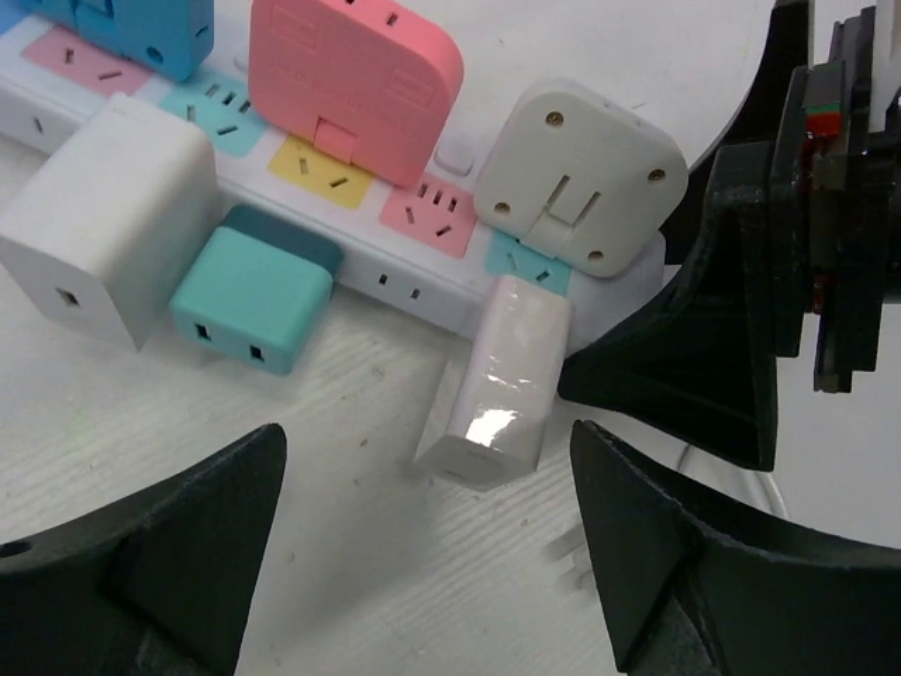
(1) Which side of the photo, top or bottom, should a crop start from so that the blue plug at x=134, y=28 disappears before the white cube charger at x=106, y=240?
Solution: Top.
(2) Which has fewer pixel columns between it and the image's left edge: the socket or the teal plug at x=255, y=299?
Solution: The teal plug.
(3) If the items were listed from top to bottom as they appear in the image, would the long white charger at x=496, y=380 come after the socket?
Solution: Yes.
(4) Reading the picture downward from its upper edge, which comes last, the cream square adaptor or the blue plug at x=134, y=28?
Solution: The cream square adaptor.
(5) Which way, right or left in the camera view, would the white cube charger at x=106, y=240 need to slide to close the horizontal gap with the pink plug at x=359, y=85?
Solution: Right.
(6) Which direction, left or right, in the image should the cream square adaptor be carried to place it onto the socket?
Solution: Left.
